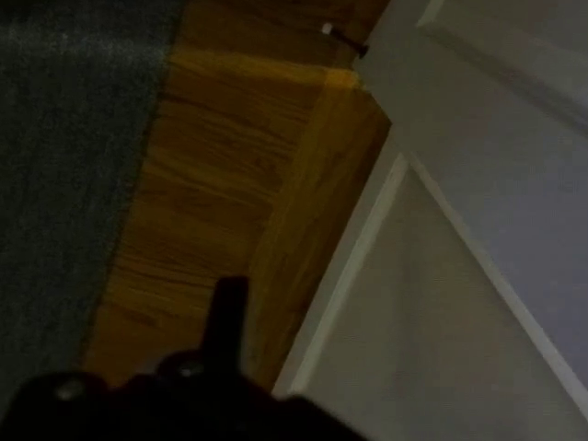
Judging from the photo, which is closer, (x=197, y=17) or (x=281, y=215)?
(x=197, y=17)

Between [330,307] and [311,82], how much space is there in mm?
398

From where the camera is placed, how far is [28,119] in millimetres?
1129

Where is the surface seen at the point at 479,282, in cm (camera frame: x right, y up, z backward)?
(20.7, -6.9, -74.5)

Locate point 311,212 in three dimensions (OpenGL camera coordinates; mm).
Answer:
(33, 15, -1243)

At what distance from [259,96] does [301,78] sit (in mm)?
76

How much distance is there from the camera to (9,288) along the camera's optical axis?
1.247 meters

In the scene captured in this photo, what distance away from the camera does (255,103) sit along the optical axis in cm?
115.6

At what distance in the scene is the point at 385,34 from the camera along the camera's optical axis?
1.069 metres

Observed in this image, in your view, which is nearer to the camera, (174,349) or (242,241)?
(242,241)

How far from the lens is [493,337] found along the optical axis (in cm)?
68.1

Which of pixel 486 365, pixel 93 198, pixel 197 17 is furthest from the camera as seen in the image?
pixel 93 198

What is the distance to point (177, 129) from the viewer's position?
116.2cm

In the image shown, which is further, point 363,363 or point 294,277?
point 294,277

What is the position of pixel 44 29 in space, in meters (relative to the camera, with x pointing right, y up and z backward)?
(-0.388, 0.297, -1.076)

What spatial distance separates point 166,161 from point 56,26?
271 millimetres

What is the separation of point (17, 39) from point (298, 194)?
1.707 ft

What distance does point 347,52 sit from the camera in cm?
113.4

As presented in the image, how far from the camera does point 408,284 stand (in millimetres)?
928

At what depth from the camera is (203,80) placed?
113.3 centimetres

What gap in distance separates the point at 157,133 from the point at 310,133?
0.857 feet

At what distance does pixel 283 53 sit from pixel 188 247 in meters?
0.391

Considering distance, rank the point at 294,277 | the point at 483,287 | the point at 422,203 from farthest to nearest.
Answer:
the point at 294,277 > the point at 422,203 > the point at 483,287
